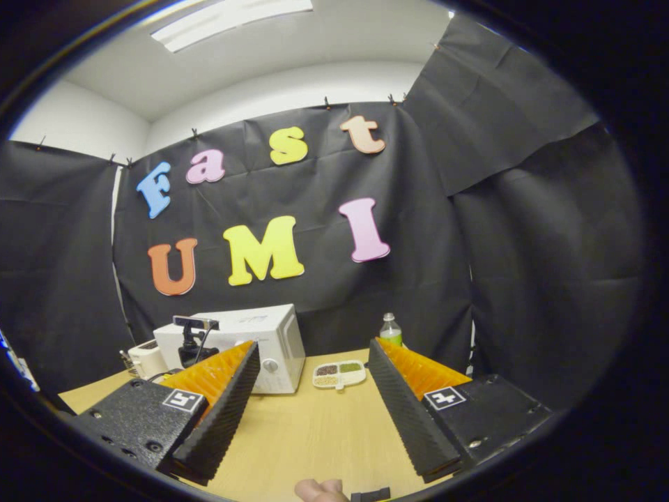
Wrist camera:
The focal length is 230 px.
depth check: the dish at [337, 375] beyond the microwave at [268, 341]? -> Yes.
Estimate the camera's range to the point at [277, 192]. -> The point at [277, 192] sits 96.1cm from the camera.
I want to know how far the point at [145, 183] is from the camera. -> The estimated depth of the point at [145, 183] from the camera is 83.8cm.
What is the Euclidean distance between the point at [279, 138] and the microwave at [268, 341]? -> The distance of the point at [279, 138] from the microwave at [268, 341] is about 105.8cm.
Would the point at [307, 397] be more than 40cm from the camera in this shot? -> Yes.
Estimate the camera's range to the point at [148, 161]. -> The distance from the camera to the point at [148, 161] is 82.9cm.
